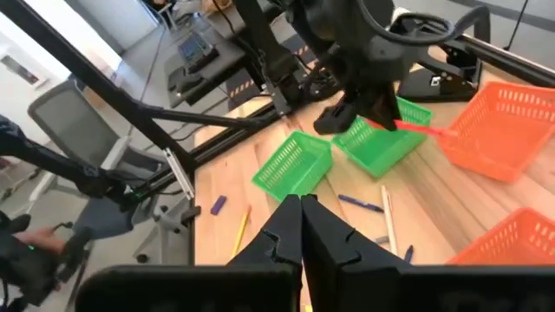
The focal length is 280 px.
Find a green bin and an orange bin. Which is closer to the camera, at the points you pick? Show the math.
Green bin: at (290, 174), depth ≈ 62.8 cm
Orange bin: at (504, 125), depth ≈ 46.0 cm
Depths: 46.0 < 62.8
Closer to the camera: orange bin
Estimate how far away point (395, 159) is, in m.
0.498
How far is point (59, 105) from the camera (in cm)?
144.5
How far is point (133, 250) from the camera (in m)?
2.146
